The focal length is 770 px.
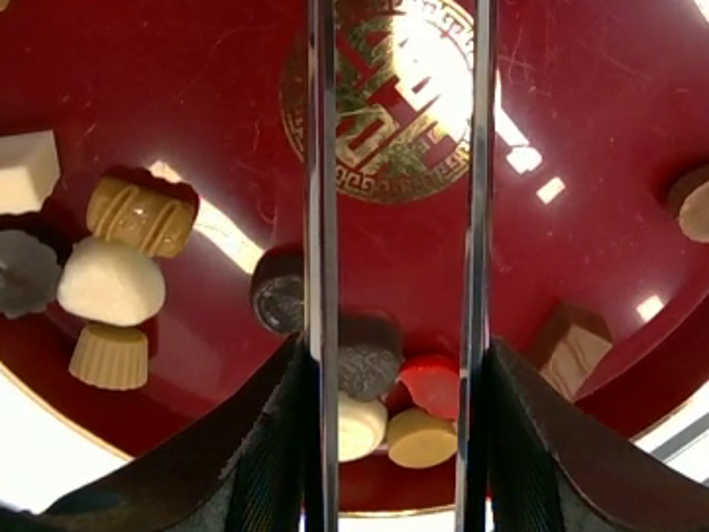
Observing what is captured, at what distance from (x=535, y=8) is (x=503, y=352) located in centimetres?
14.1

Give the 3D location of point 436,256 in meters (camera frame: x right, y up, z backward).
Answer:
(0.029, 0.003, -0.268)

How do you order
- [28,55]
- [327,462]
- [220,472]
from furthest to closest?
[28,55] > [327,462] > [220,472]

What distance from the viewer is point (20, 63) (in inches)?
9.41

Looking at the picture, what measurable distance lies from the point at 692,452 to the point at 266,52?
233 mm

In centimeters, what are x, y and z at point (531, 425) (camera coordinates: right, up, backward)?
(2.3, -2.1, -9.8)

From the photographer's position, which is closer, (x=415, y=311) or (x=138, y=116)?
(x=138, y=116)

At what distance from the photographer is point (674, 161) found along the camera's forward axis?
0.839 feet

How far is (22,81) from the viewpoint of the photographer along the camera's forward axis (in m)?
0.241

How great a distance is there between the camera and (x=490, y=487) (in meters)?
0.126

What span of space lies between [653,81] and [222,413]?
197 mm

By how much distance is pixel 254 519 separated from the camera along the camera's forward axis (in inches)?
3.32

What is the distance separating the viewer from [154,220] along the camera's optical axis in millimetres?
248

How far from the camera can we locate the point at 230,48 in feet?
0.781

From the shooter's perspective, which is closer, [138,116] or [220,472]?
[220,472]

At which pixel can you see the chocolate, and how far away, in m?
(0, 171), 0.227 m

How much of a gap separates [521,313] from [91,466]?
0.574ft

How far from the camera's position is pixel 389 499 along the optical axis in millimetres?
289
